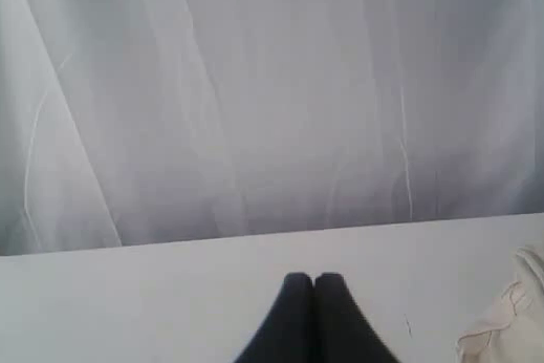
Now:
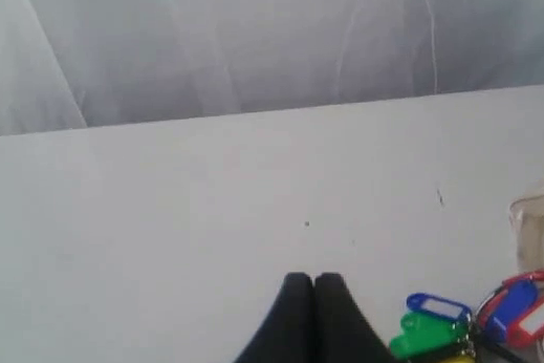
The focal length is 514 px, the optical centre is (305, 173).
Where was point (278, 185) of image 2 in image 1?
hidden
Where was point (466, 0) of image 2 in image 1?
[432, 148]
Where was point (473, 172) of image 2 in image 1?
[434, 304]
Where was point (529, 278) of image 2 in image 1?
out of view
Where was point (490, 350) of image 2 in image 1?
out of view
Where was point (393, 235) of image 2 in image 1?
hidden
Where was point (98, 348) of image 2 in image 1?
out of view
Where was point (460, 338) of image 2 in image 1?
out of view
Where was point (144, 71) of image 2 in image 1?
[171, 197]
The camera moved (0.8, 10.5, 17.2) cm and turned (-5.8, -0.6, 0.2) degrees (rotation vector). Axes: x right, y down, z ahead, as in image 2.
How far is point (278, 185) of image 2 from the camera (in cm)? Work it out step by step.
Same point in image 1: hidden, so can't triangulate
Estimated depth ≈ 56.2 cm
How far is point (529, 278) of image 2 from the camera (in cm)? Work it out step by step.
Same point in image 1: out of view, so can't triangulate
Estimated depth ≈ 34.2 cm
